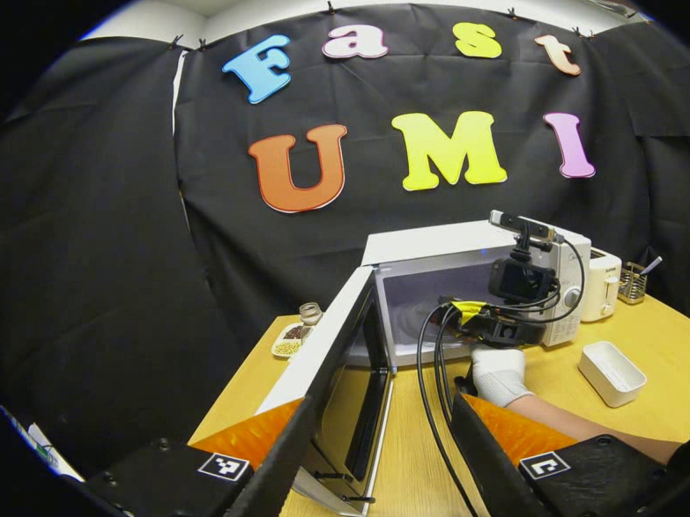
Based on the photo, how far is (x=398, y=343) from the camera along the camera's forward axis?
49.8 cm

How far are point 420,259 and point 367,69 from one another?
0.776m

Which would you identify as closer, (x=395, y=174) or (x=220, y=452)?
(x=220, y=452)

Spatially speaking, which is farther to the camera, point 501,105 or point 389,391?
point 501,105

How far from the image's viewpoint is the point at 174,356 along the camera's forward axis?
2.303ft

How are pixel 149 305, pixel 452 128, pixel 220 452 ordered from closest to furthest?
pixel 220 452
pixel 149 305
pixel 452 128

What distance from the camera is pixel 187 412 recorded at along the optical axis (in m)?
0.678

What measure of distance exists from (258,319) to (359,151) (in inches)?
26.62

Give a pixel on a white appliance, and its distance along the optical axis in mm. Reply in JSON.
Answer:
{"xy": [601, 284], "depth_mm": 402}

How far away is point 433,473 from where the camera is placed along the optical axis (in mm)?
237

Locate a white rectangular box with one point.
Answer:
(612, 372)

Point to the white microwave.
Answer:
[437, 243]

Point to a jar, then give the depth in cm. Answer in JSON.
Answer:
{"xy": [309, 313], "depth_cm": 36.1}

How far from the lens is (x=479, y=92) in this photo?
697mm

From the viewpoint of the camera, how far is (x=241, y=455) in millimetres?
77

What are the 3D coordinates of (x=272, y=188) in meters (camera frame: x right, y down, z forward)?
(-0.223, -0.242, 0.812)

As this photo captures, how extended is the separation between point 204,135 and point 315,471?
99.5cm

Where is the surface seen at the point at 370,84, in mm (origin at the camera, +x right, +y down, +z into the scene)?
(52, -626, 732)

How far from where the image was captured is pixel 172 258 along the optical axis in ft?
2.438

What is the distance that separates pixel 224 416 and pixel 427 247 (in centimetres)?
49.9

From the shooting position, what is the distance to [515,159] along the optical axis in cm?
72.7
